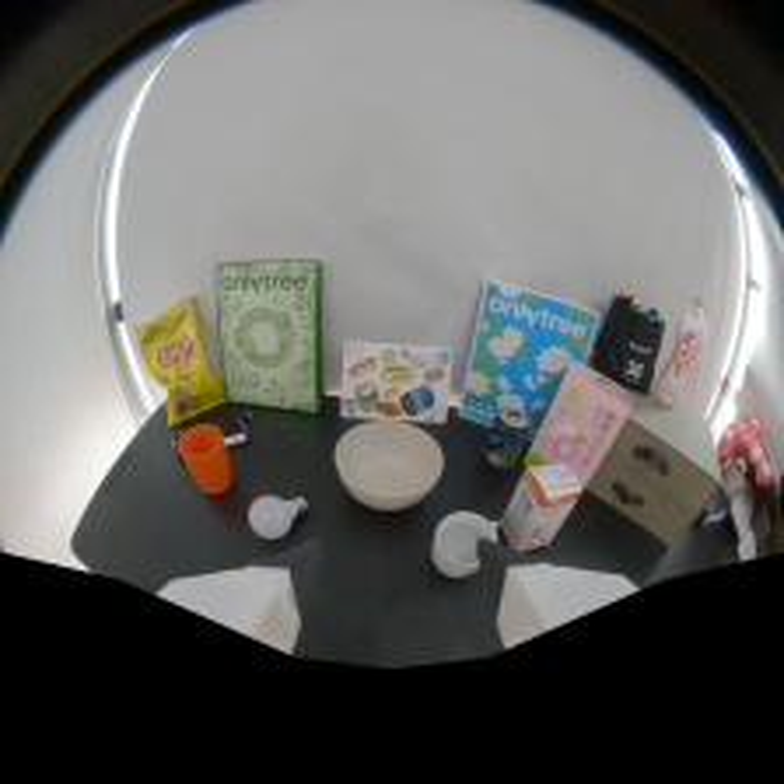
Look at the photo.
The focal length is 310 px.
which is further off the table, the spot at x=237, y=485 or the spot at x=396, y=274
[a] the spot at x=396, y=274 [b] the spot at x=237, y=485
a
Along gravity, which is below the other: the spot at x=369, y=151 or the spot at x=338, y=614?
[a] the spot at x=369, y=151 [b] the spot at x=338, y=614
b
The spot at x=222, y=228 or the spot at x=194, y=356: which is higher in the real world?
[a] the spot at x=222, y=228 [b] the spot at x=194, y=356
a
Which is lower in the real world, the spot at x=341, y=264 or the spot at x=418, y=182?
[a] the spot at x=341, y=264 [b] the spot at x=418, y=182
a
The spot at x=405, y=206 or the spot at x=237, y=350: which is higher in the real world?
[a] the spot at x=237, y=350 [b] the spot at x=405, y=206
b
